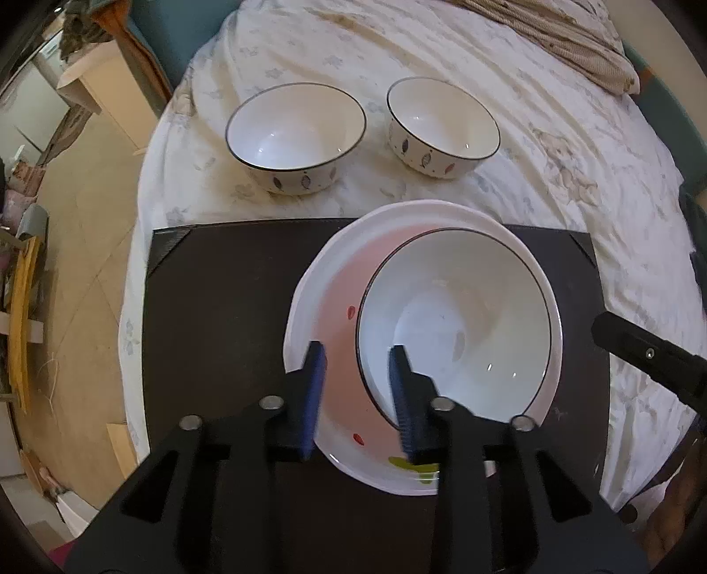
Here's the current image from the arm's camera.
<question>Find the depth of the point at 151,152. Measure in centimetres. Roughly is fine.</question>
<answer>I'd estimate 22 cm.</answer>
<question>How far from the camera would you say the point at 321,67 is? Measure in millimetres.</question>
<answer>Depth: 266 mm.</answer>
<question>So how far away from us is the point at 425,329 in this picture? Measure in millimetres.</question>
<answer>Looks like 162 mm.</answer>
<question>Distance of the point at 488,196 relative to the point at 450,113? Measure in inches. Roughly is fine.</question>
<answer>It's about 4 in.</answer>
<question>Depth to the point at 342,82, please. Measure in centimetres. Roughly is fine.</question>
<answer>The camera is 26 cm from the point at 342,82.</answer>
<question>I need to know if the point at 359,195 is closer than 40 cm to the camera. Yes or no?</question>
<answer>yes</answer>
